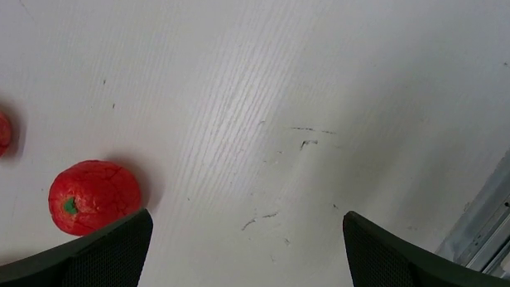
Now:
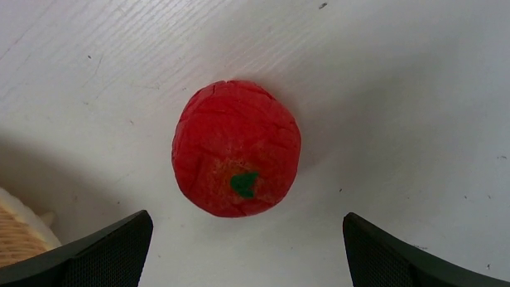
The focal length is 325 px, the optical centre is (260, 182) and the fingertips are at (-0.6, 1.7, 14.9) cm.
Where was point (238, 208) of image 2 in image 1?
[78, 223]
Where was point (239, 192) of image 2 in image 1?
[70, 212]
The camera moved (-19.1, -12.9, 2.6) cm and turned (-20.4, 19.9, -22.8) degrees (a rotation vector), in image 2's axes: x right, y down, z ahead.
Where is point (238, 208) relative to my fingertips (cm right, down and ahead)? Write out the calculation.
In image 1: (78, 223)
Lens distortion: small
With the camera's turn undone = (78, 223) rotated by (20.4, -19.9, 22.8) degrees = (-112, -36)
Shift in x = -112 - 238 = -350 px
Pixels from centre = -112 - 260 = -372 px
Depth = (focal length × move right - pixels from centre × move ahead) / shift = (325 × (-19.1) - (-372) × 2.6) / (-350) = (-6207.5 - (-967.2)) / (-350) = -5240.3 / (-350) = 15.0 cm
Right of the camera = (x - centre x) × depth / focal length = (238 - 260) × 15.0 / 325 = -1.0 cm
Down from the camera = (y - centre y) × depth / focal length = (208 - 182) × 15.0 / 325 = 1.2 cm
Offset = (right, down, depth) - fingertips = (-1.0, 1.2, 15.0) - (-0.6, 1.7, 14.9) = (-0.4, -0.5, 0.1) cm
Would closing now pinch that exact spot? yes
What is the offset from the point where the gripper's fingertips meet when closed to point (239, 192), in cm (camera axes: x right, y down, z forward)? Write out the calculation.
In image 1: (70, 212)
Lens distortion: small
With the camera's turn undone = (70, 212) rotated by (20.4, -19.9, 22.8) degrees = (-126, -60)
Shift in x = -126 - 239 = -365 px
Pixels from centre = -126 - 260 = -386 px
Depth = (focal length × move right - pixels from centre × move ahead) / shift = (325 × (-19.1) - (-386) × 2.6) / (-365) = (-6207.5 - (-1003.6)) / (-365) = -5203.9 / (-365) = 14.3 cm
Right of the camera = (x - centre x) × depth / focal length = (239 - 260) × 14.3 / 325 = -0.9 cm
Down from the camera = (y - centre y) × depth / focal length = (192 - 182) × 14.3 / 325 = 0.4 cm
Offset = (right, down, depth) - fingertips = (-0.9, 0.4, 14.3) - (-0.6, 1.7, 14.9) = (-0.3, -1.3, -0.6) cm
Would closing now pinch that exact spot? maybe
